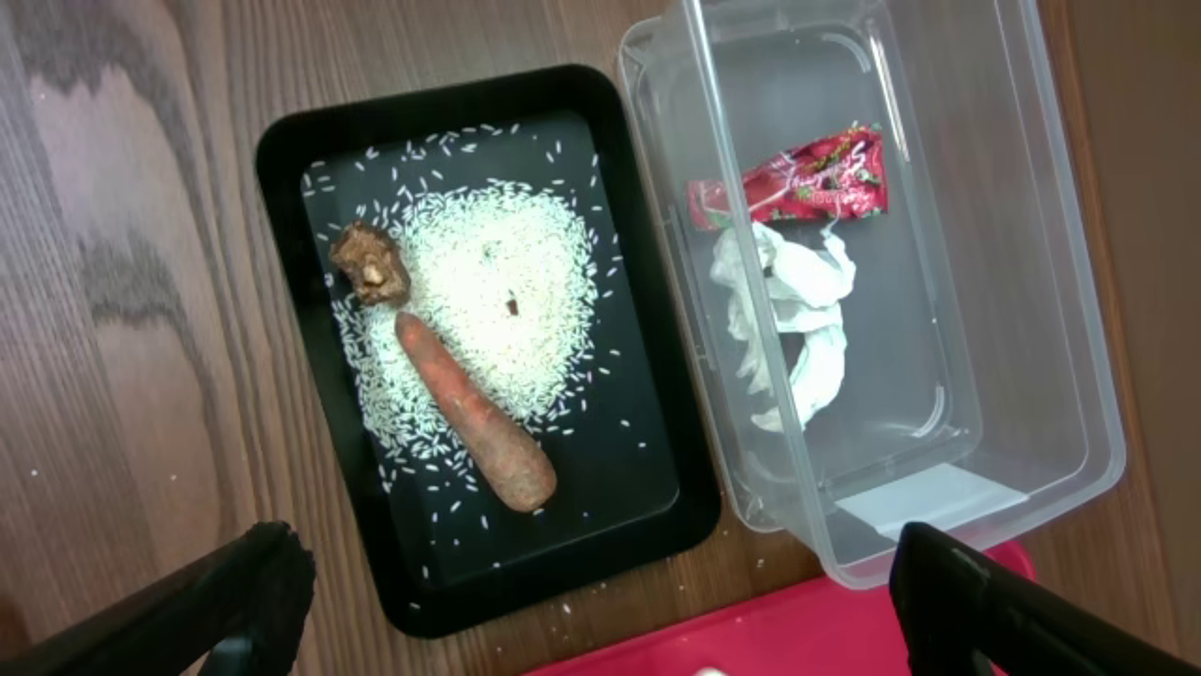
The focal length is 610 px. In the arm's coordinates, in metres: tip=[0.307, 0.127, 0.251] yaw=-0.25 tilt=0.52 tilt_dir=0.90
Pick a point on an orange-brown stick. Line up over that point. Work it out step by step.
Orange-brown stick: at (507, 453)
Going straight down, the gripper lands at: (497, 406)
Gap right in the image ≈ 0.005 m
Gap up in the image ≈ -0.024 m
Image right, in the arm's axes = (cos(yaw), sin(yaw)) = (cos(-0.25), sin(-0.25)) = (0.969, -0.247)
Image up, in the arm's axes = (-sin(yaw), cos(yaw)) = (0.247, 0.969)
Move = gap right × image right + gap up × image up = 0.005 × (0.969, -0.247) + (-0.024) × (0.247, 0.969) = (-0.001, -0.024) m
Goal = tip + move = (0.307, 0.127) + (-0.001, -0.024) = (0.306, 0.103) m
Distance to move = √((-0.001)² + (-0.024)²) = 0.024 m
Lined up before moving (within 0.02 m)? 0.024 ≥ 0.02, so no
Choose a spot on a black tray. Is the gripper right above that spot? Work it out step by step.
Black tray: at (635, 504)
Going straight down, the gripper lands at: (497, 406)
Gap right in the image ≈ 0.085 m
Gap up in the image ≈ -0.063 m
Image right, in the arm's axes = (cos(yaw), sin(yaw)) = (cos(-0.25), sin(-0.25)) = (0.969, -0.247)
Image up, in the arm's axes = (-sin(yaw), cos(yaw)) = (0.247, 0.969)
Move = gap right × image right + gap up × image up = 0.085 × (0.969, -0.247) + (-0.063) × (0.247, 0.969) = (0.067, -0.082) m
Goal = tip + move = (0.307, 0.127) + (0.067, -0.082) = (0.374, 0.045) m
Distance to move = √(0.067² + (-0.082)²) = 0.106 m
Lined up (within 0.02 m)? 0.106 ≥ 0.02, so no
